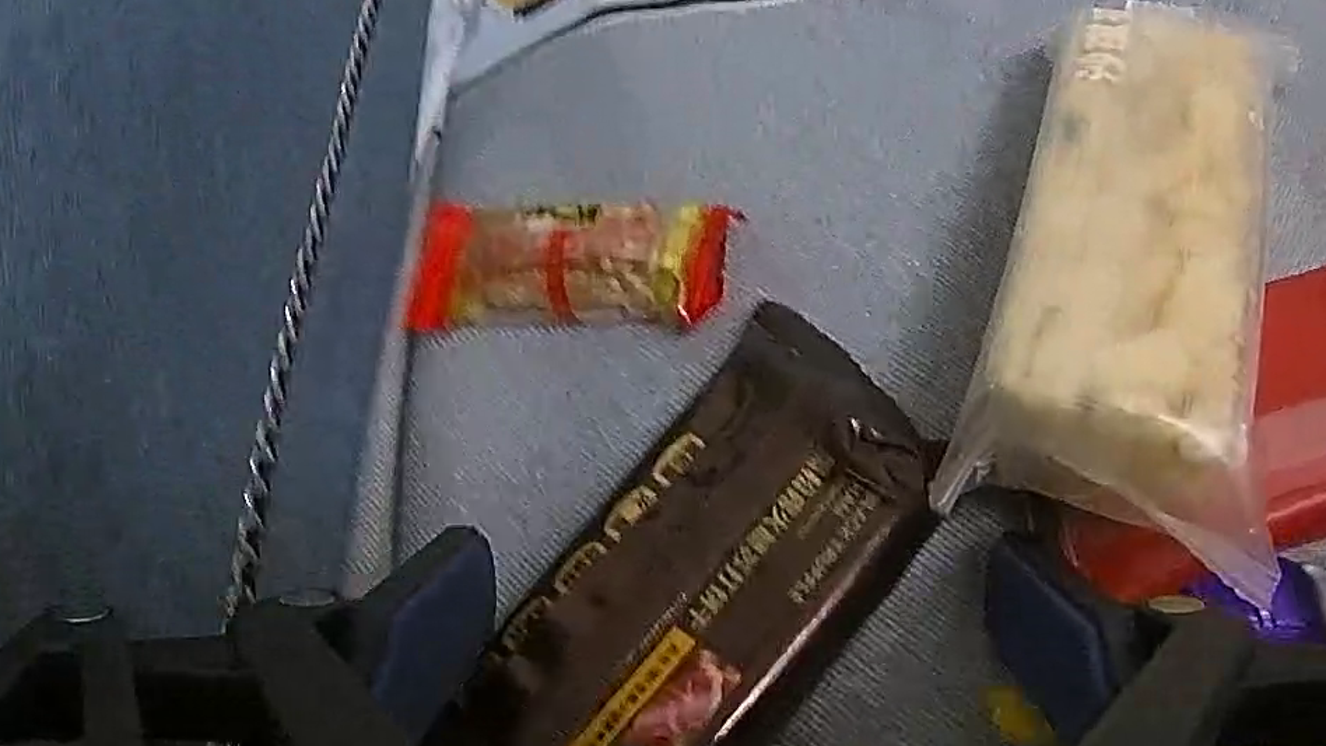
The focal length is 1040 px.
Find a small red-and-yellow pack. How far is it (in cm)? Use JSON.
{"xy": [568, 283], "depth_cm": 20.3}
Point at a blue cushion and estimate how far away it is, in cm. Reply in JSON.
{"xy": [7, 63], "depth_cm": 10.6}
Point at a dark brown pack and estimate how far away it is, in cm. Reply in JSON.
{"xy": [693, 582], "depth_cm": 15.4}
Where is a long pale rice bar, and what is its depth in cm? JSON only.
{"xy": [1139, 261], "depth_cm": 15.3}
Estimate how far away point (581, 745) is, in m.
0.140
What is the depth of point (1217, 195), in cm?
16.3
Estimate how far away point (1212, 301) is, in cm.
14.8
